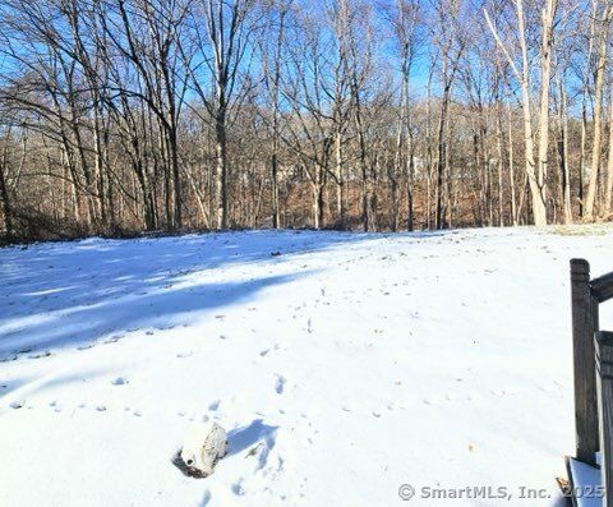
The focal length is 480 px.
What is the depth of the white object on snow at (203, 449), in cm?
269.5
